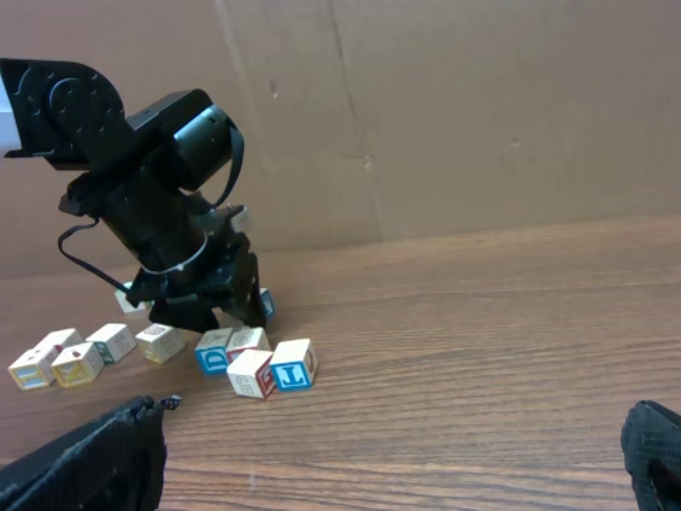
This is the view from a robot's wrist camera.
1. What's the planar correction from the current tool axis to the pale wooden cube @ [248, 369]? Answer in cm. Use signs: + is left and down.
13.2, 17.8
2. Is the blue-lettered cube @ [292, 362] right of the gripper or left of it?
left
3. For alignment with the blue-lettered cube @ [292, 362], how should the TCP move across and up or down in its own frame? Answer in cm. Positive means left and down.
9.5, 17.2
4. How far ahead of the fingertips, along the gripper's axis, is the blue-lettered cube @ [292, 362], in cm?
24.0
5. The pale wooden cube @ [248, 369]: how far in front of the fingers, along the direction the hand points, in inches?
9.4
